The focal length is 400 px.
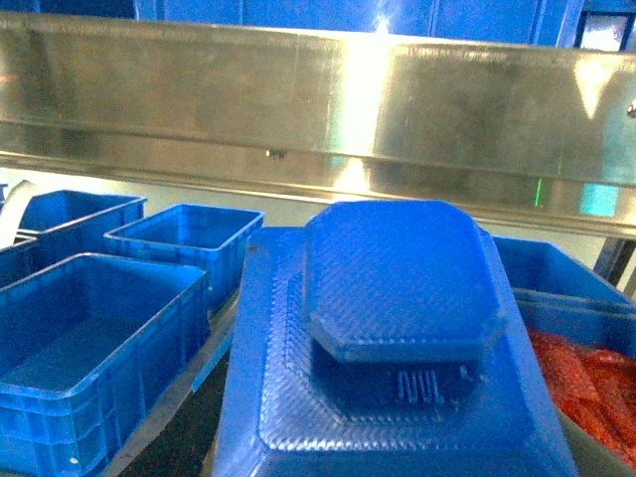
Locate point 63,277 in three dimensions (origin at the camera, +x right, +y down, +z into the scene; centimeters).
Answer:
(-56.1, 6.6, 84.7)

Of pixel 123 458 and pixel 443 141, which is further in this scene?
pixel 123 458

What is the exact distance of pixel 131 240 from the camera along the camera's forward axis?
0.941m

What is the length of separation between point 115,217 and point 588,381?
1216 mm

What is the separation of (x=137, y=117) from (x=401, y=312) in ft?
0.845

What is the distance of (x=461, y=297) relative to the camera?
0.062 meters

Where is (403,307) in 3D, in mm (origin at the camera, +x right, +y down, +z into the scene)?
(12, 9, 61)

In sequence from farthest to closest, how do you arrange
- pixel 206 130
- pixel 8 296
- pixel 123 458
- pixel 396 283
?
pixel 8 296, pixel 123 458, pixel 206 130, pixel 396 283

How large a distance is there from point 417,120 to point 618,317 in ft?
2.614

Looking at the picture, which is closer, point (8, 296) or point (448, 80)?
point (448, 80)

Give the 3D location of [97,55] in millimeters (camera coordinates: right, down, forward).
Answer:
(-143, -119, 249)

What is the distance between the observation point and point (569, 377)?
694mm

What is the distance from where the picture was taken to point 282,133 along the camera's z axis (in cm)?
24.6

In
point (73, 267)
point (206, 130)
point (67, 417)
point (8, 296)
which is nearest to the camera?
point (206, 130)

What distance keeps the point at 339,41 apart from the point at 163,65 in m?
0.109

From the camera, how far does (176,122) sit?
0.256m

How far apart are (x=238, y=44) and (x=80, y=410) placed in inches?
19.91

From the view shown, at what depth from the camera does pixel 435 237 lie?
0.069 meters

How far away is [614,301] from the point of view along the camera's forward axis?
2.848 feet

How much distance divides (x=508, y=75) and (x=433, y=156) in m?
0.057

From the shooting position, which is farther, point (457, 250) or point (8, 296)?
point (8, 296)

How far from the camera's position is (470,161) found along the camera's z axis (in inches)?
9.19

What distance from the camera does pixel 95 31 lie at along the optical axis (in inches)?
9.60
